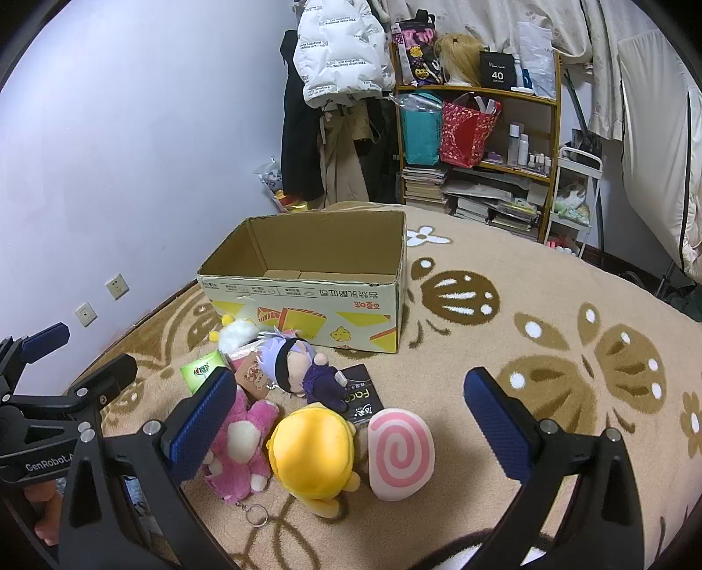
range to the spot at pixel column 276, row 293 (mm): 274
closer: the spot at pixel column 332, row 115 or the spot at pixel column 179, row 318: spot at pixel column 179, row 318
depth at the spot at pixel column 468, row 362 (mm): 286
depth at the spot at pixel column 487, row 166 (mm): 916
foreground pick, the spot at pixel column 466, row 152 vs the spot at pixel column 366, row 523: spot at pixel column 366, row 523
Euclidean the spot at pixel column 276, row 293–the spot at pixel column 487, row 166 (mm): 1036
